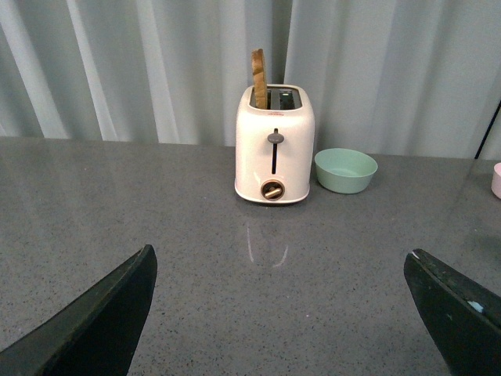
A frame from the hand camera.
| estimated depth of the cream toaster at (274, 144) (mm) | 475 |
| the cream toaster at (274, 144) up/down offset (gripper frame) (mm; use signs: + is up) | -105 |
